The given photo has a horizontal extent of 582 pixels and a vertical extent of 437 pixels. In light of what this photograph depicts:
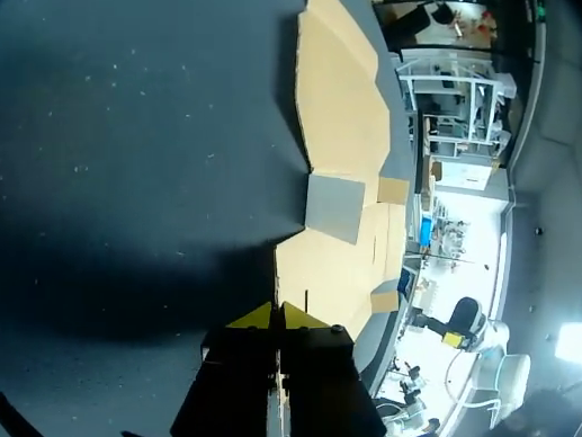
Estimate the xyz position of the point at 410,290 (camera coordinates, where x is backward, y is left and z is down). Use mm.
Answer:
(-3757, -2164, 1273)

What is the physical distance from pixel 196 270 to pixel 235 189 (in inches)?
1.62

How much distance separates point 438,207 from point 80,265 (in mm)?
5143

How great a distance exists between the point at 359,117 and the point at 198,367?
25.6cm

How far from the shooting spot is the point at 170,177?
3.12 inches

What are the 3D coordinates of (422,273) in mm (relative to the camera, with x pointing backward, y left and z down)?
(-4026, -2574, 1046)

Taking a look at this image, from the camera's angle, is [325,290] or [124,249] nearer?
[124,249]

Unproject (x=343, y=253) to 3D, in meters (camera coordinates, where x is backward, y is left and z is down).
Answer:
(-0.214, -0.049, 0.033)

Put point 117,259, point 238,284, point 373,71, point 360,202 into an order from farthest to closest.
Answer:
point 373,71
point 360,202
point 238,284
point 117,259

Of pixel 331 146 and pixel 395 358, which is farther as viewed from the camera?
pixel 395 358

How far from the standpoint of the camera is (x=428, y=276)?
12.950 feet

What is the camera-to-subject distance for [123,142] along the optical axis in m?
0.061

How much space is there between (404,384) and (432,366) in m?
3.393

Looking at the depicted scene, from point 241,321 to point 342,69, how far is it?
0.725 feet

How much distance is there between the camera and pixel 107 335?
5.9cm

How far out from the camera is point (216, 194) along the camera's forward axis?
3.89 inches

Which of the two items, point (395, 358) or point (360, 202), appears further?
point (395, 358)

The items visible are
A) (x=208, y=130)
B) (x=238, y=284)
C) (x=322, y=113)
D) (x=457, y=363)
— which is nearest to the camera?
(x=208, y=130)

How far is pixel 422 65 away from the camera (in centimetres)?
222.6

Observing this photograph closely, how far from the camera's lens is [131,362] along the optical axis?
6.6 centimetres

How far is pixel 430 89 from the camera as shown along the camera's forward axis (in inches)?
85.89

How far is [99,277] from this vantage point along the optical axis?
58 millimetres

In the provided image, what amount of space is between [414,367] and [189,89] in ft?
7.671
